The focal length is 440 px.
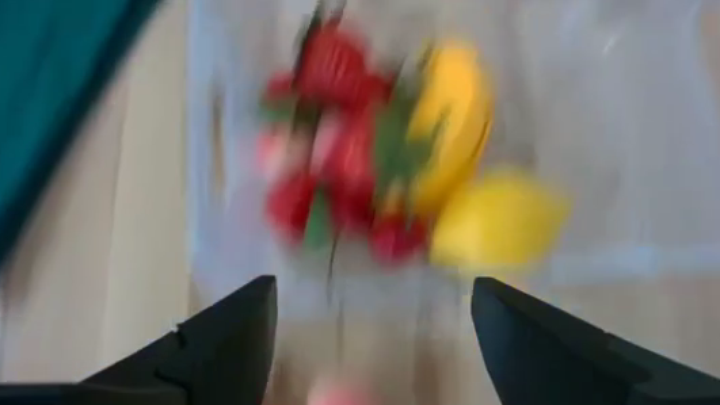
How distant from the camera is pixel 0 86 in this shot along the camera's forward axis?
242 millimetres

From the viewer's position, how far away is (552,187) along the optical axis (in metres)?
0.223

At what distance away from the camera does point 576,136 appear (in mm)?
230

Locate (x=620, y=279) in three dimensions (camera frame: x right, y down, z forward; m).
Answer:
(0.121, 0.036, 0.208)

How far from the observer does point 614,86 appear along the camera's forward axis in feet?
0.780

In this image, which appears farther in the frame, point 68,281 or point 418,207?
point 68,281

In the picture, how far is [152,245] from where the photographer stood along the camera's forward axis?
0.221 metres

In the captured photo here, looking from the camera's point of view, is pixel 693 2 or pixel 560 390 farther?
pixel 693 2

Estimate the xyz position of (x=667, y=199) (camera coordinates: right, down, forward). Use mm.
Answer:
(148, -1, 219)

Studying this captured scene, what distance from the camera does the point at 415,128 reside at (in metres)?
0.197

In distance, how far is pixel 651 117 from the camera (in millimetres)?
232

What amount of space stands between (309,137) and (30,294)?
16.7cm

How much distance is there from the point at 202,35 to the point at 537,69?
7.50 inches

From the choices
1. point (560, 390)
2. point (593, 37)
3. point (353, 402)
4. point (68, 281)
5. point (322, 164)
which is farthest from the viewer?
point (593, 37)

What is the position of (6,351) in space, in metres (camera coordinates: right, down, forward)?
(-0.178, 0.075, 0.207)

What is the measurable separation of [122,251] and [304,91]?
126 mm

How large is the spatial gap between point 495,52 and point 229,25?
0.153 m

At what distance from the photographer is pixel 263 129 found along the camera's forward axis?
8.03 inches

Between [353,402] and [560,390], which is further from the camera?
[353,402]

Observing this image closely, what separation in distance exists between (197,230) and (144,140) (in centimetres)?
6.3

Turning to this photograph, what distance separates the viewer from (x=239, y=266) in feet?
0.710

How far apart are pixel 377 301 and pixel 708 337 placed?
5.81 inches

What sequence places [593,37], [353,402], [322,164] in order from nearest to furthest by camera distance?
[353,402] → [322,164] → [593,37]
